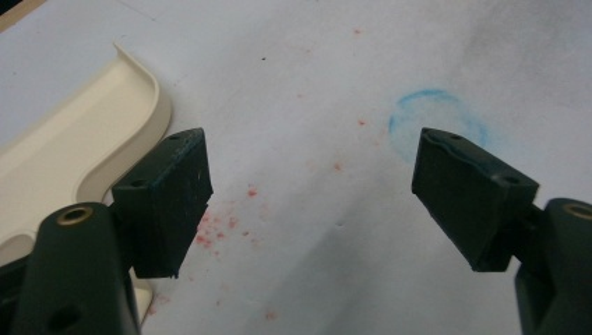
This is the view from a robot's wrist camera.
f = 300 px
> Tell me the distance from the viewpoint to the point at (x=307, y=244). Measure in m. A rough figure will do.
0.14
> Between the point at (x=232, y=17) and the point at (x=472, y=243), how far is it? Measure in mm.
225
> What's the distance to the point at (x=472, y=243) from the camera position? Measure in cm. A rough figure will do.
8
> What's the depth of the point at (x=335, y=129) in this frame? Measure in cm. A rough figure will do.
16
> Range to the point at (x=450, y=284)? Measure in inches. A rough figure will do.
5
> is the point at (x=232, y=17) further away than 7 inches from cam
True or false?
True.
